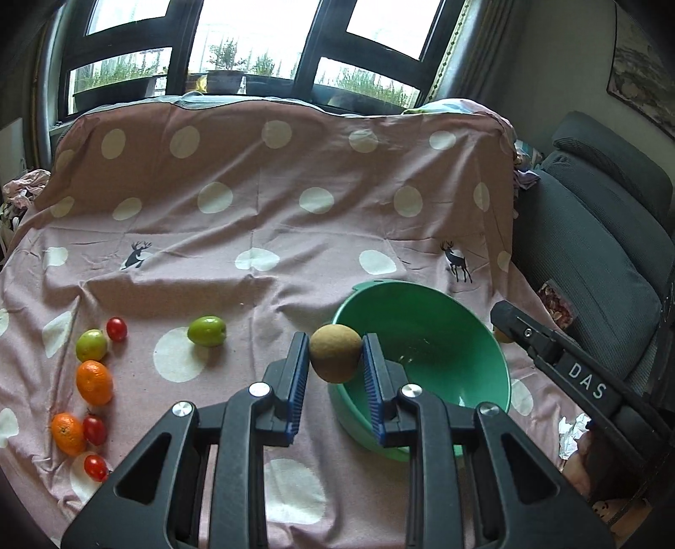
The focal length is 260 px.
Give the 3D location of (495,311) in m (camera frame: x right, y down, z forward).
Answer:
(0.101, 0.022, 0.144)

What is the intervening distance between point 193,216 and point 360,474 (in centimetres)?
45.2

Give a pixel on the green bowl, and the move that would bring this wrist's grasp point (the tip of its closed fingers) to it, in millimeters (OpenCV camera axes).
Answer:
(460, 338), offset (153, 43, 164)

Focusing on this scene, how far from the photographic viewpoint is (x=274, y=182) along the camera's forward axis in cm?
47.7

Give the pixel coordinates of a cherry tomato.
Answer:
[117, 328]

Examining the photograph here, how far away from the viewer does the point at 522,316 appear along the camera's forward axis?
0.407ft

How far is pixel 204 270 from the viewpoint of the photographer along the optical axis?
1.029ft

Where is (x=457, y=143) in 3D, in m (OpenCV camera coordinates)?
(0.288, -0.320, 0.517)

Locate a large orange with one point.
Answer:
(94,382)

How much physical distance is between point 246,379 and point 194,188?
373mm

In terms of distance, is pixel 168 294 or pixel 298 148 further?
pixel 298 148

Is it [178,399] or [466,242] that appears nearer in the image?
[178,399]

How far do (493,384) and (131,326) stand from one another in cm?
42.8

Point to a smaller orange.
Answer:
(66, 433)

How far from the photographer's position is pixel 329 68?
0.929 m

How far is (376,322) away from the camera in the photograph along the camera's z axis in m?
0.310

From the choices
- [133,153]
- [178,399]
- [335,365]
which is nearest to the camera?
[335,365]

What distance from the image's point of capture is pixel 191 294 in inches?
10.93

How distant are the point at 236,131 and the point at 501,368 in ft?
1.987

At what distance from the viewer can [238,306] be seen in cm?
29.6

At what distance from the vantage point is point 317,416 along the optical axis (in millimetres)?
231

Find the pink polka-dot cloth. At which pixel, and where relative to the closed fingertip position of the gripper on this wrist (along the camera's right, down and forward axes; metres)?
(252, 220), offset (-0.148, -0.132, 0.295)

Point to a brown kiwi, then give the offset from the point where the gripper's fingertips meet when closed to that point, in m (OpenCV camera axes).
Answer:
(336, 353), offset (-0.001, -0.002, -0.023)
